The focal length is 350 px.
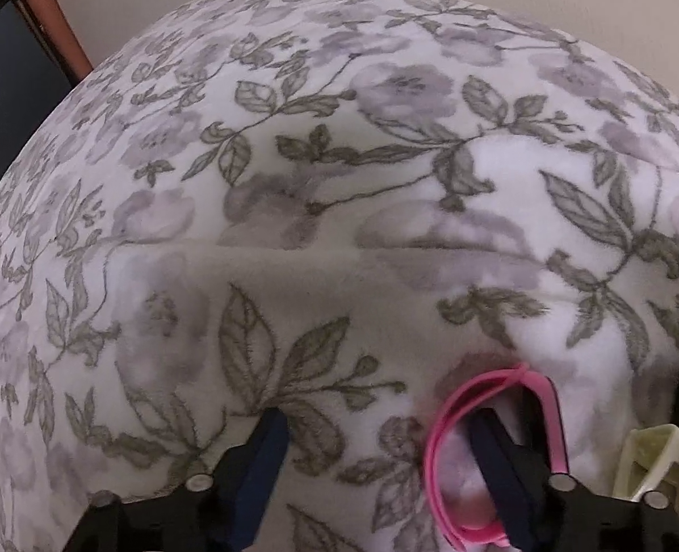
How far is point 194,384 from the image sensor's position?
134mm

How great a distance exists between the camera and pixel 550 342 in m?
0.112

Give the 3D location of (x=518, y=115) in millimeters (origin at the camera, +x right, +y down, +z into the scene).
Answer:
(100, -99, 170)

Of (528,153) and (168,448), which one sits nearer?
(168,448)

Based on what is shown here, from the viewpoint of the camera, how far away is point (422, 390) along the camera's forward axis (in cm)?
11.8

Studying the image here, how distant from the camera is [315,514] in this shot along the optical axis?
105mm

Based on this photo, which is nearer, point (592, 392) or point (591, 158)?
point (592, 392)

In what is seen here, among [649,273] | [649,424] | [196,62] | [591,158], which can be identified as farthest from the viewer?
[196,62]

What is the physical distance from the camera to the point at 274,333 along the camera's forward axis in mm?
136

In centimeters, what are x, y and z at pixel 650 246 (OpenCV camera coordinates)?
(15.3, -2.2, 12.3)

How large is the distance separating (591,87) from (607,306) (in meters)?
0.182

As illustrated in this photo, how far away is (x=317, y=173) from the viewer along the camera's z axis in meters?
0.170

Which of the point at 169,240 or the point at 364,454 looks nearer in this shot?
the point at 364,454

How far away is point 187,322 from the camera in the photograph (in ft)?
0.474

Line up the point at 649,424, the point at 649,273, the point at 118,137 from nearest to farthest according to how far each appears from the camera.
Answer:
the point at 649,424 → the point at 649,273 → the point at 118,137

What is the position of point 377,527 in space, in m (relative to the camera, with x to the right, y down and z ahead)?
(0.011, 0.088, 0.100)

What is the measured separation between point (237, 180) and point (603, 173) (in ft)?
0.650

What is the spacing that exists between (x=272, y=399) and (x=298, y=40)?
0.273 meters

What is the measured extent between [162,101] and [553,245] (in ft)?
0.991

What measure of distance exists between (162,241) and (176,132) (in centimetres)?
9.7

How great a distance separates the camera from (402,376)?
4.80 inches

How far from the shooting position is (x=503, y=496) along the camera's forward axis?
0.071 meters

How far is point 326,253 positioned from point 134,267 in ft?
0.338
